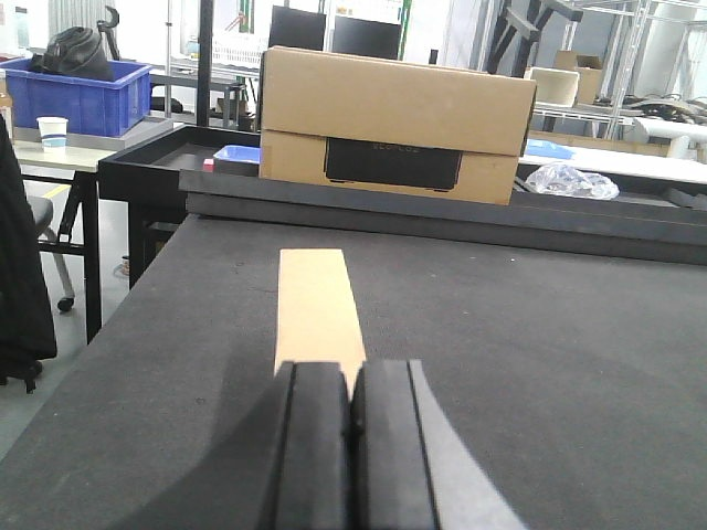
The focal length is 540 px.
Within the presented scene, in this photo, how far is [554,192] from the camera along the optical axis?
178.8cm

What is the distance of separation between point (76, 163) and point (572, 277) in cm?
116.8

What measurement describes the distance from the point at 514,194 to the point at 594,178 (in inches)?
31.82

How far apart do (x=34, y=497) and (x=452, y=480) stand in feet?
1.368

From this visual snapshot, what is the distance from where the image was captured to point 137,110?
5.809ft

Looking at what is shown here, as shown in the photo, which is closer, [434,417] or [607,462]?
[434,417]

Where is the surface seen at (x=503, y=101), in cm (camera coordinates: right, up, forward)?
(28.1, 24.7, 96.3)

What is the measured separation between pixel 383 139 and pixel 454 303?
34.5 centimetres

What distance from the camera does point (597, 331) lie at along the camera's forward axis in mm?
731

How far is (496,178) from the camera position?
1.019 meters

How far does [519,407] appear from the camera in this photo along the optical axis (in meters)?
0.550

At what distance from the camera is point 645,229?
101.5 cm

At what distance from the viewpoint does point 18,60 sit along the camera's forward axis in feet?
5.135

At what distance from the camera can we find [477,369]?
1.999ft

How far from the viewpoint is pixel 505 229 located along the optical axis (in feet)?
3.314

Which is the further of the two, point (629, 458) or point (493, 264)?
point (493, 264)

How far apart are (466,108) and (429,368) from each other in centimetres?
53.5

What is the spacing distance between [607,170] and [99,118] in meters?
1.817

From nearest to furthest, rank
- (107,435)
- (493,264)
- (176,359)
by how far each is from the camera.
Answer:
(107,435) < (176,359) < (493,264)

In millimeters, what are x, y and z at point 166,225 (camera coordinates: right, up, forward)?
(-493, 43, 1517)

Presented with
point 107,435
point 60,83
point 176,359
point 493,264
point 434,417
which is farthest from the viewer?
point 60,83

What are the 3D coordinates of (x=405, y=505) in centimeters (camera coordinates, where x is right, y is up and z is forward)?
(0.8, -3.5, 7.2)

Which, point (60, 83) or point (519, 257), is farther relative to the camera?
point (60, 83)
